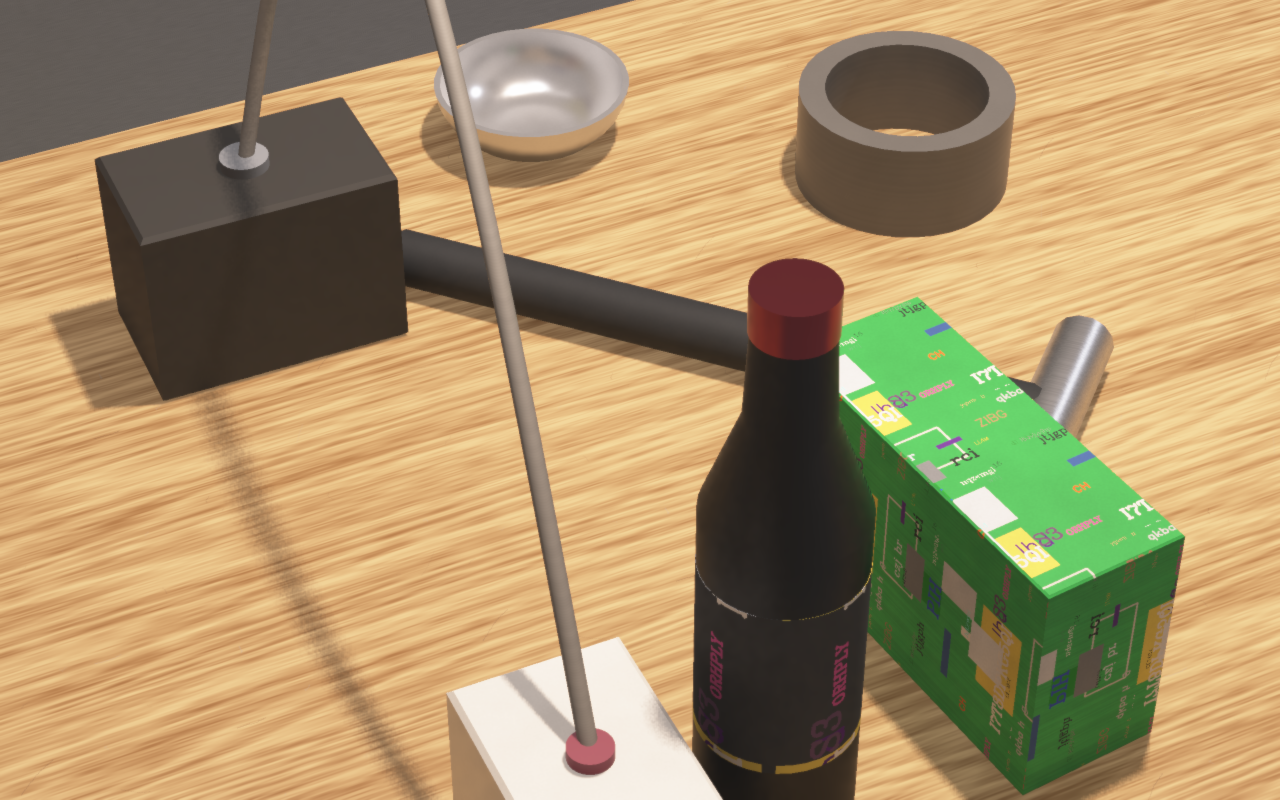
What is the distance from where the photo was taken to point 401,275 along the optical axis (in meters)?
1.181

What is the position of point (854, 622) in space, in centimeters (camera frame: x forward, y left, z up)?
(92.2, -7.2, -7.5)

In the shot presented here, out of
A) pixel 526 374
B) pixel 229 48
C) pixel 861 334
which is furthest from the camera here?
pixel 229 48

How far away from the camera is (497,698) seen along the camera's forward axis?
3.049 feet

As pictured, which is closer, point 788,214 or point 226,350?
point 226,350

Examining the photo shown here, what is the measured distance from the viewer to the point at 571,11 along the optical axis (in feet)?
8.375

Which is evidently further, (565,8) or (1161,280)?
(565,8)

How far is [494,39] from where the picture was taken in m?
1.332

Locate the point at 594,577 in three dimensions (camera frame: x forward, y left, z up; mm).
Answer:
(1086, 18, -70)

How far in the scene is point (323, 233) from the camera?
1.150 m

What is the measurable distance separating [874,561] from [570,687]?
0.573 ft

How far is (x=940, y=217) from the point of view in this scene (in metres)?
1.254

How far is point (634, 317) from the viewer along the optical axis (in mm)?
1181

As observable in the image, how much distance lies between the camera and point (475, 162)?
3.052 feet

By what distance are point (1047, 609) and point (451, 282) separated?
1.219ft

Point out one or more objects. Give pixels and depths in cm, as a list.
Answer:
- box [1003, 552]: 95.0 cm

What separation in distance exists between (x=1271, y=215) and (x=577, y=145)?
1.065 ft

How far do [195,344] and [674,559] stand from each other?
0.228m
